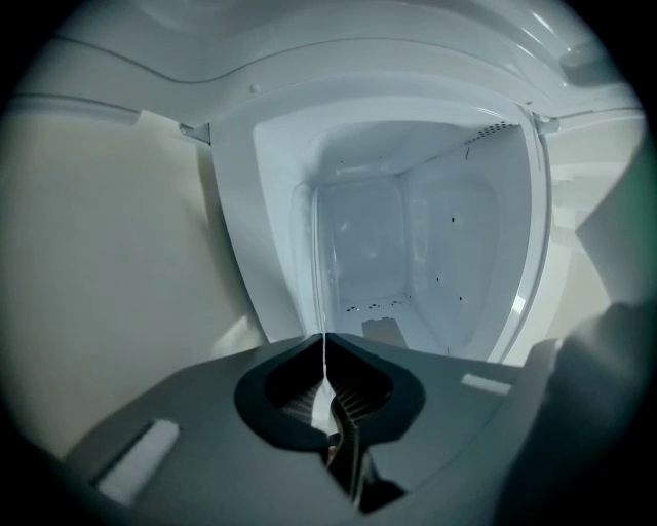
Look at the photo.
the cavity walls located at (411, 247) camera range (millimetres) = 305
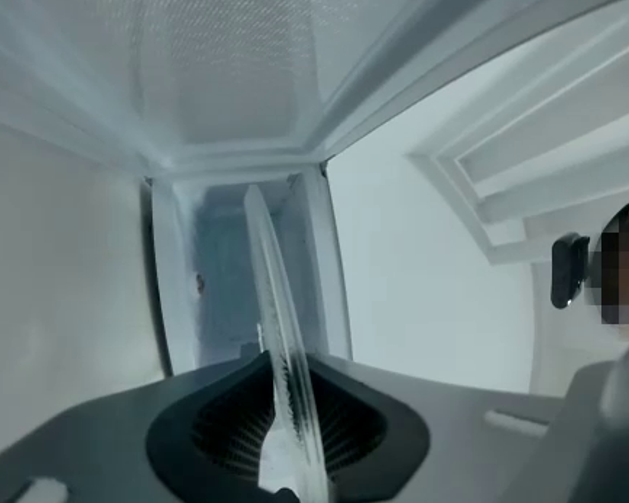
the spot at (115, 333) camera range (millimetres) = 158
